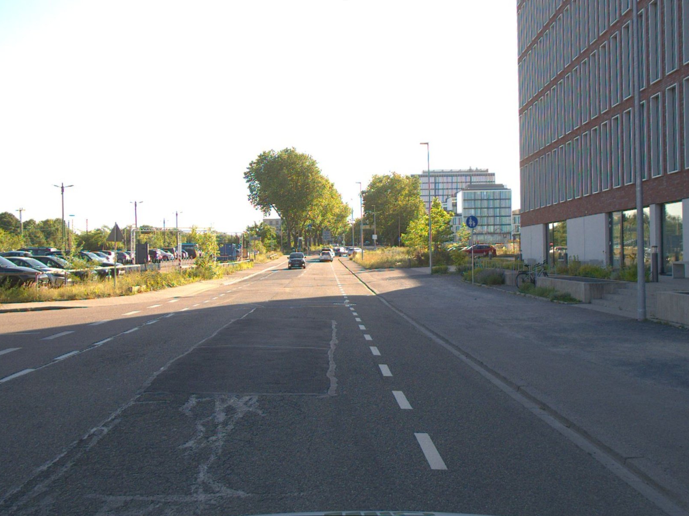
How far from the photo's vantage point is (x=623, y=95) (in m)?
29.5

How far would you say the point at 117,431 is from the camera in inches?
239

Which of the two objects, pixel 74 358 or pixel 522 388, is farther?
pixel 74 358

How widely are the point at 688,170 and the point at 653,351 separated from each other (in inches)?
580

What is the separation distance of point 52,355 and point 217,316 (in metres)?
6.68

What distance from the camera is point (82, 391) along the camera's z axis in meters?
8.01

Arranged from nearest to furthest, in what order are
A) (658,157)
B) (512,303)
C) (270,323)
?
(270,323), (512,303), (658,157)

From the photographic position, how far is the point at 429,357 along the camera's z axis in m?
11.1

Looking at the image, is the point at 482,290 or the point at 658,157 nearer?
the point at 658,157

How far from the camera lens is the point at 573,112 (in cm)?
3625

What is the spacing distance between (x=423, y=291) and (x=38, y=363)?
73.4 feet

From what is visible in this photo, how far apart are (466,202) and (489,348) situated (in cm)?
2298

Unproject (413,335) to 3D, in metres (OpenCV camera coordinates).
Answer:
(1.45, 1.54, 14.62)

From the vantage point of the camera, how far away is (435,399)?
7689mm

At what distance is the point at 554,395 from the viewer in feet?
25.5

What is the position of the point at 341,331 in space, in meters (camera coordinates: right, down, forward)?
(-0.07, 1.48, 14.73)

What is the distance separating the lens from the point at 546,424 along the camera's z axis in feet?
21.7

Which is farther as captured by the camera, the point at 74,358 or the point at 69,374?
the point at 74,358

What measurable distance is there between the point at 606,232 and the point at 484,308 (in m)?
13.2

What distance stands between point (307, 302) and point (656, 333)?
1255 centimetres

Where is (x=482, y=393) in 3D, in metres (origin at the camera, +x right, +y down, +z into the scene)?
(1.61, 1.52, 8.17)

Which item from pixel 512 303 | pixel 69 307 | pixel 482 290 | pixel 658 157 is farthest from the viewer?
pixel 482 290

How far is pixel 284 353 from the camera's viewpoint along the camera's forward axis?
1080 cm
